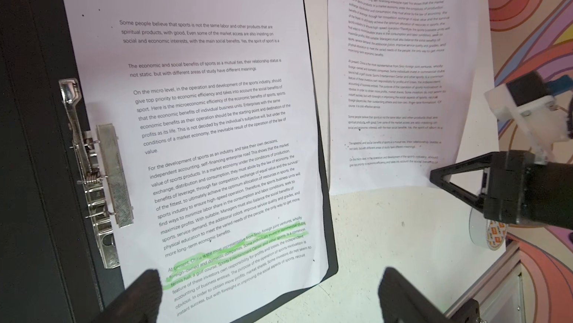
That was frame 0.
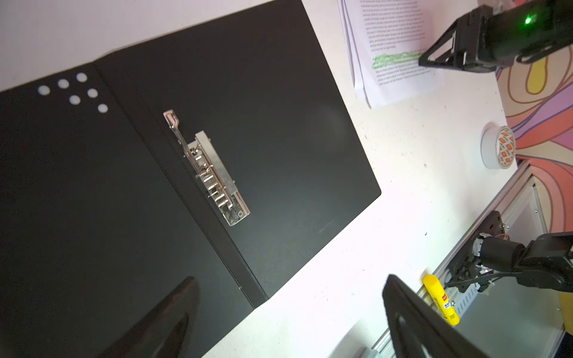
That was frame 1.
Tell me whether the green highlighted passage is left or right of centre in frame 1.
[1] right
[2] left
[1]
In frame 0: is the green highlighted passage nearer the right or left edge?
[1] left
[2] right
[1]
